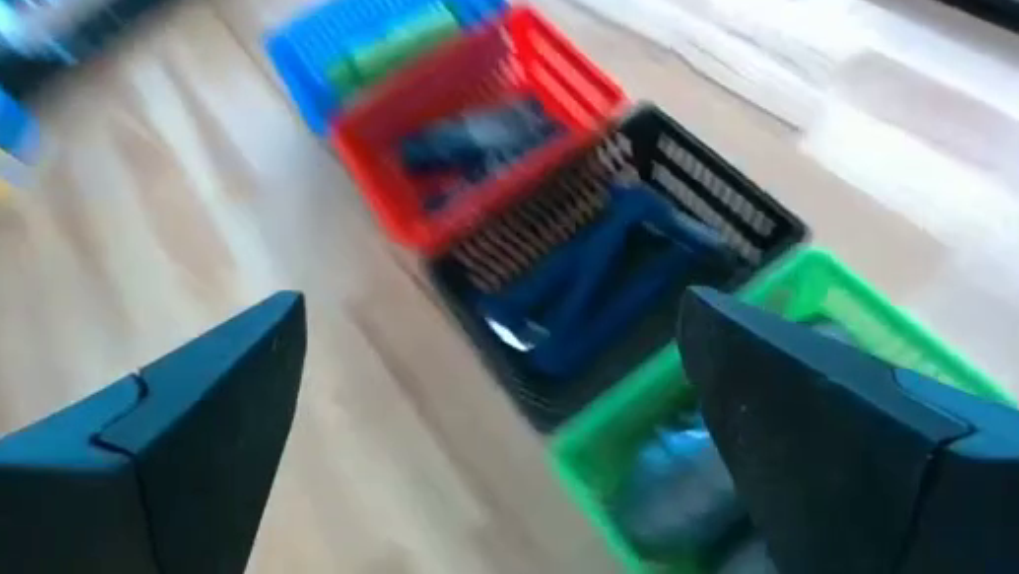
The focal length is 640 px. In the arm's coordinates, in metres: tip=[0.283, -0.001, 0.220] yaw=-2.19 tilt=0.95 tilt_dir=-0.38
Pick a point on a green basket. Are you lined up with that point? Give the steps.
Green basket: at (811, 288)
Spot straight below the gripper: (616, 492)
Gap right in the picture ≈ 0.097 m
Gap up in the picture ≈ 0.085 m
Picture right, in the arm's axes = (cos(yaw), sin(yaw)) = (cos(-2.19), sin(-2.19)) = (-0.580, -0.814)
Picture up, in the arm's axes = (-sin(yaw), cos(yaw)) = (0.814, -0.580)
Move = gap right * picture right + gap up * picture up = 0.097 * (-0.580, -0.814) + 0.085 * (0.814, -0.580) = (0.013, -0.128) m
New position = tip + move = (0.283, -0.001) + (0.013, -0.128) = (0.296, -0.129) m
Length of the move = sqrt(0.013^2 + (-0.128)^2) = 0.129 m
Lined up (within 0.02 m)? 0.129 >= 0.02, so no
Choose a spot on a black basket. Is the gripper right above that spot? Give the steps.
Black basket: at (649, 152)
Spot straight below the gripper: (616, 492)
Gap right in the picture ≈ 0.039 m
Gap up in the picture ≈ 0.181 m
Picture right, in the arm's axes = (cos(yaw), sin(yaw)) = (cos(-2.19), sin(-2.19)) = (-0.580, -0.814)
Picture up, in the arm's axes = (-sin(yaw), cos(yaw)) = (0.814, -0.580)
Move = gap right * picture right + gap up * picture up = 0.039 * (-0.580, -0.814) + 0.181 * (0.814, -0.580) = (0.125, -0.137) m
New position = tip + move = (0.283, -0.001) + (0.125, -0.137) = (0.408, -0.138) m
Length of the move = sqrt(0.125^2 + (-0.137)^2) = 0.185 m
Lined up (within 0.02 m)? 0.185 >= 0.02, so no
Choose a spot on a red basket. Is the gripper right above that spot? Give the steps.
Red basket: at (513, 60)
Spot straight below the gripper: (616, 492)
Gap right in the picture ≈ -0.035 m
Gap up in the picture ≈ 0.276 m
Picture right, in the arm's axes = (cos(yaw), sin(yaw)) = (cos(-2.19), sin(-2.19)) = (-0.580, -0.814)
Picture up, in the arm's axes = (-sin(yaw), cos(yaw)) = (0.814, -0.580)
Move = gap right * picture right + gap up * picture up = -0.035 * (-0.580, -0.814) + 0.276 * (0.814, -0.580) = (0.245, -0.132) m
New position = tip + move = (0.283, -0.001) + (0.245, -0.132) = (0.528, -0.133) m
Length of the move = sqrt(0.245^2 + (-0.132)^2) = 0.278 m
Lined up (within 0.02 m)? 0.278 >= 0.02, so no
